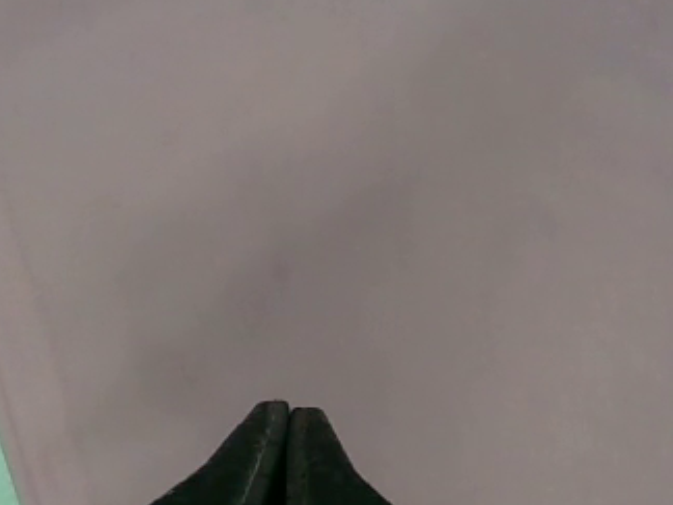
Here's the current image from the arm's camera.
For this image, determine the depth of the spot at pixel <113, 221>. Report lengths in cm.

25.4cm

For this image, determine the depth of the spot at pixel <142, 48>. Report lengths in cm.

25.6cm

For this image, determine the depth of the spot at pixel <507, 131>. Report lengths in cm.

26.9cm

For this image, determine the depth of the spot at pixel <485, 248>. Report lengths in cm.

26.8cm

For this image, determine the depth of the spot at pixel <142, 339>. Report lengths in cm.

25.4cm

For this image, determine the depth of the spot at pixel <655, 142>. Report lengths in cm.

27.5cm

